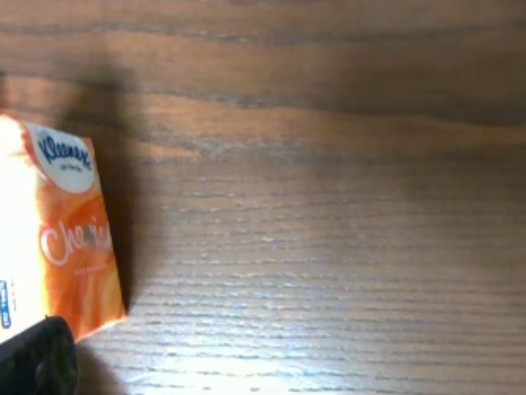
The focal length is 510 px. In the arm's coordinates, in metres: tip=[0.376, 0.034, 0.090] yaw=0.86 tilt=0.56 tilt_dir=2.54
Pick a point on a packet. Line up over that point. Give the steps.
Packet: pixel (30, 206)
Where the gripper would land: (340, 292)
Offset right in the picture ≈ -0.093 m
Offset up in the picture ≈ 0.030 m
Picture right, in the arm's axes = (cos(yaw), sin(yaw)) = (cos(0.86), sin(0.86)) = (0.652, 0.758)
Picture up, in the arm's axes = (-sin(yaw), cos(yaw)) = (-0.758, 0.652)
Move = offset right × picture right + offset up × picture up = -0.093 × (0.652, 0.758) + 0.030 × (-0.758, 0.652) = (-0.083, -0.051) m
New position = tip + move = (0.376, 0.034) + (-0.083, -0.051) = (0.293, -0.017) m
Length of the move = √((-0.083)² + (-0.051)²) = 0.097 m
Lined up already (within 0.02 m)? 0.097 ≥ 0.02, so no
